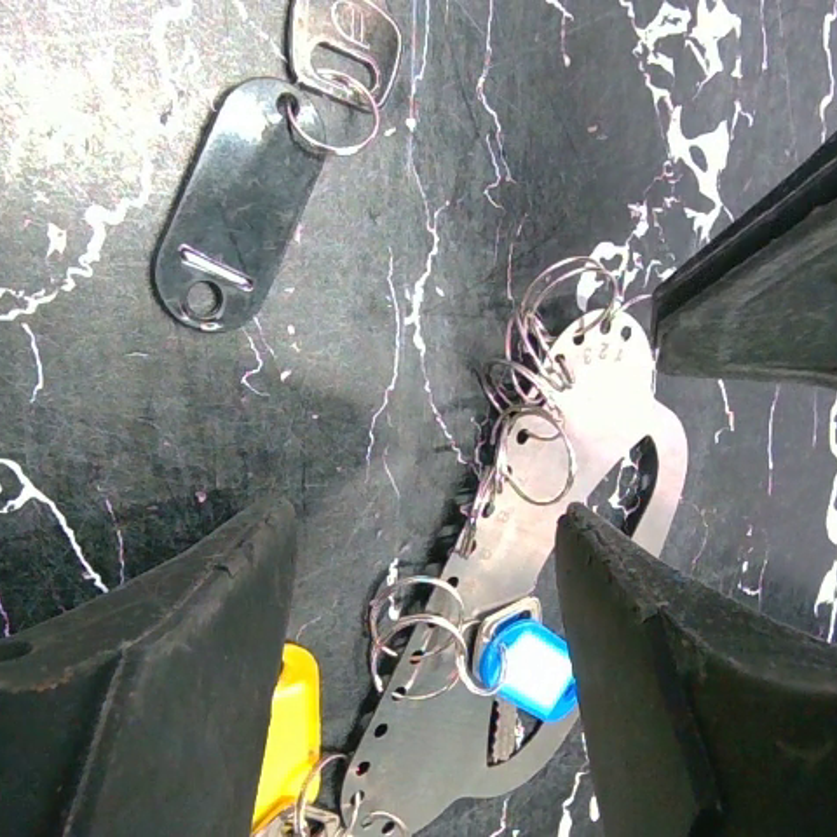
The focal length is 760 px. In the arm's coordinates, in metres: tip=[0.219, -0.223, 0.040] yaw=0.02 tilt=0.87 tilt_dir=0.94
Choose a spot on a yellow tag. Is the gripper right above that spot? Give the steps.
Yellow tag: at (292, 754)
Spot straight below the gripper: (356, 484)
Error right in the image ≈ -0.019 m
Error up in the image ≈ -0.060 m
Image right, in the arm's axes = (cos(yaw), sin(yaw)) = (cos(0.02), sin(0.02)) = (1.000, 0.020)
Image up, in the arm's axes = (-sin(yaw), cos(yaw)) = (-0.020, 1.000)
Move = error right · image right + error up · image up = -0.019 · (1.000, 0.020) + (-0.060) · (-0.020, 1.000) = (-0.018, -0.060) m
Target = tip + move = (0.219, -0.223) + (-0.018, -0.060) = (0.201, -0.283) m
Length of the move = √((-0.018)² + (-0.060)²) = 0.063 m
Lined up (within 0.02 m)? 0.063 ≥ 0.02, so no
